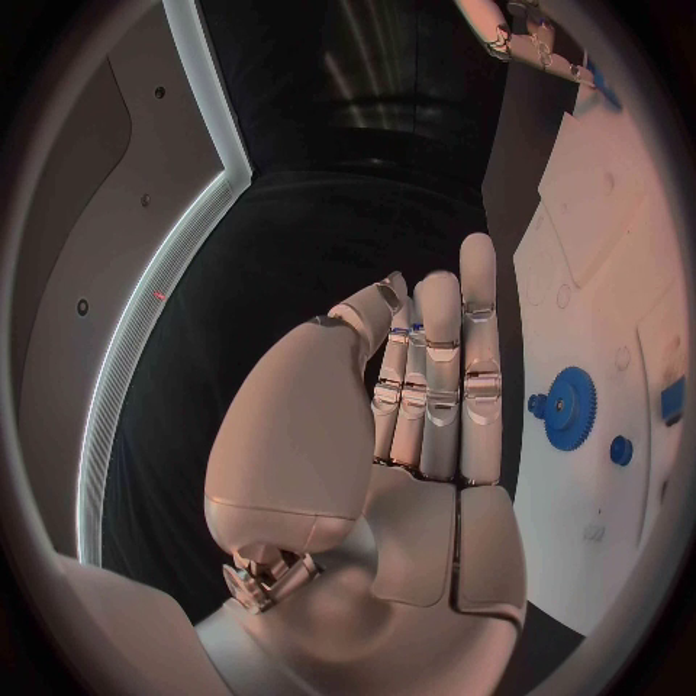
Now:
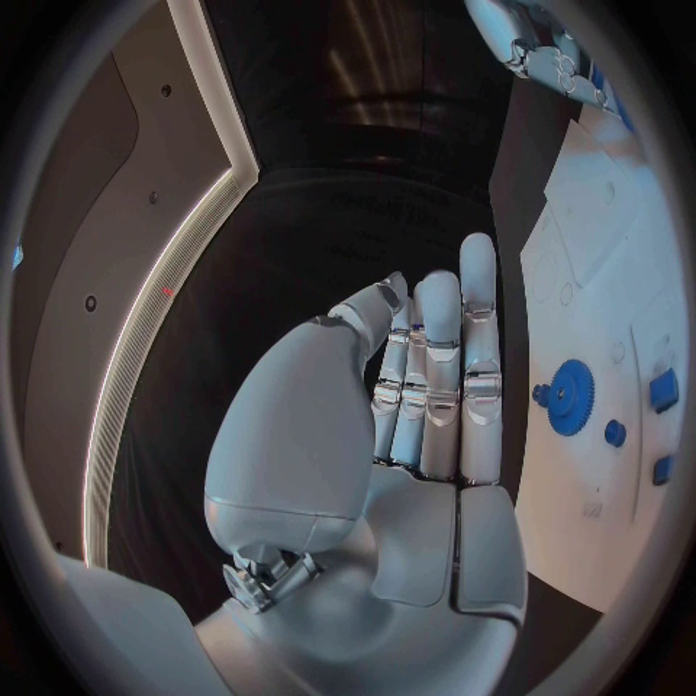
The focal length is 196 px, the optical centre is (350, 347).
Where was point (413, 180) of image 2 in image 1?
[407, 183]
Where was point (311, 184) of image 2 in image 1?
[303, 187]
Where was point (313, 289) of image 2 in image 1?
[304, 293]
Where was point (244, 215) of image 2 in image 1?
[237, 218]
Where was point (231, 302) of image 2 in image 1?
[222, 306]
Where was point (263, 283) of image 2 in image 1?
[254, 287]
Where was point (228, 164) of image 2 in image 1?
[221, 167]
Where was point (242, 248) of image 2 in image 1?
[234, 252]
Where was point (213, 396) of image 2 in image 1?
[204, 401]
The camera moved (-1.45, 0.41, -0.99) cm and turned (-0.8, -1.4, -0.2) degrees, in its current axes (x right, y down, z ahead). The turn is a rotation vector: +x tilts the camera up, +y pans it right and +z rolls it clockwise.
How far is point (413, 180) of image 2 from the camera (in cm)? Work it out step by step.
Same point in image 1: (407, 183)
Lens distortion: too large to triangulate
Estimated depth ≈ 82.6 cm
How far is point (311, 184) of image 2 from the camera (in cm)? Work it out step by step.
Same point in image 1: (303, 187)
Lens distortion: too large to triangulate
Estimated depth ≈ 97.0 cm
